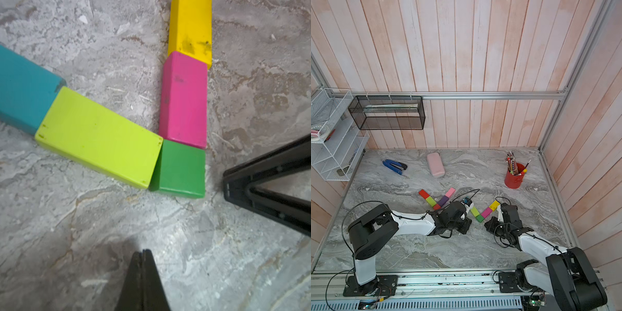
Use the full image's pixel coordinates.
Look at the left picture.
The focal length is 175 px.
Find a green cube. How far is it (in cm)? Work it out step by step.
Pixel: (180, 170)
Edge pixels: (175, 195), (187, 145)
Span in pixels = √((187 - 175)² + (195 - 145)²) = 51 px
True span ≈ 2.9 cm
Distance from the camera = focal length · true span / span in pixels = 175 · 2.9 / 51 = 10.0 cm
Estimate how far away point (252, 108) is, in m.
0.15
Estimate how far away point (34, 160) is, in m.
0.09
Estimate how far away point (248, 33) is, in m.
0.17
